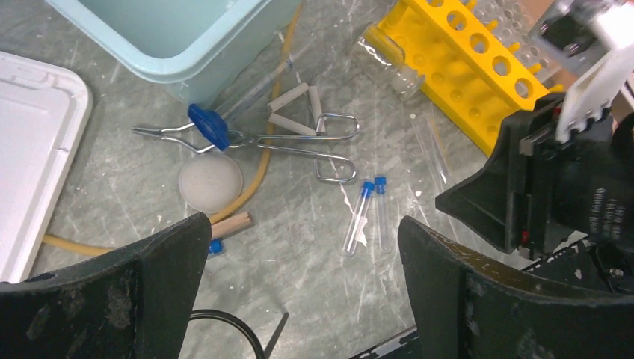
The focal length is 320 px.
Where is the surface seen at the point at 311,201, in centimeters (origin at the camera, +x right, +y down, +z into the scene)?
(-0.5, 2.2, 35.8)

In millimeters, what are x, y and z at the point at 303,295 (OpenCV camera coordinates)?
(-13, 120, 342)

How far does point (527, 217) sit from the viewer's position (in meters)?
0.211

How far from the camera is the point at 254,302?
33.3 cm

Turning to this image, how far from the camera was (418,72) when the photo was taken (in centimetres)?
37.5

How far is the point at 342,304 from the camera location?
34.8cm

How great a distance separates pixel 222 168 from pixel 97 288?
0.272 m

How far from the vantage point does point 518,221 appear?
0.713ft

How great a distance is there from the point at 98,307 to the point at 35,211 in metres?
0.312

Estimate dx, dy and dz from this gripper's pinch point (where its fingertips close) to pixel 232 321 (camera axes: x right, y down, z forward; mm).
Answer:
(-49, 75, 61)

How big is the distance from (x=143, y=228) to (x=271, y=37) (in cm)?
24.4

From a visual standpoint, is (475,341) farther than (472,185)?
No

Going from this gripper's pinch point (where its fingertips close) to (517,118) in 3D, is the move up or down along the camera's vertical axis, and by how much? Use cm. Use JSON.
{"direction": "up", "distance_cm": 5.6}

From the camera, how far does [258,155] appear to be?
0.354m

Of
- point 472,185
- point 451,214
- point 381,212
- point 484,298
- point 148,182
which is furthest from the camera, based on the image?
point 381,212

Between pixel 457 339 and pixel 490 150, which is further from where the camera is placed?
pixel 490 150

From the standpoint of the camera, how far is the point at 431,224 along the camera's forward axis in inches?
14.90

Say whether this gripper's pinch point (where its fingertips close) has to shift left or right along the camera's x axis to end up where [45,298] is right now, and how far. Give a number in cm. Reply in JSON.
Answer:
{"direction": "left", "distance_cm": 4.4}

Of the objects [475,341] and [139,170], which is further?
[139,170]

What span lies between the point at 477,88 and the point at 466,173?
0.332 feet

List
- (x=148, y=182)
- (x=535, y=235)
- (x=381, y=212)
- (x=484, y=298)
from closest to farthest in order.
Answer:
(x=484, y=298) < (x=535, y=235) < (x=148, y=182) < (x=381, y=212)

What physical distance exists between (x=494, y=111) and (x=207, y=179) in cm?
33.4

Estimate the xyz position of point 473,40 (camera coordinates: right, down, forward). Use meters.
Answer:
(0.160, -0.143, 0.325)

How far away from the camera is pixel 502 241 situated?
9.29 inches

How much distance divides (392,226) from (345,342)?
13.6 cm

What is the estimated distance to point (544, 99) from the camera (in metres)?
0.211

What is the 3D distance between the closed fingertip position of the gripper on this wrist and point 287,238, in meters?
0.205
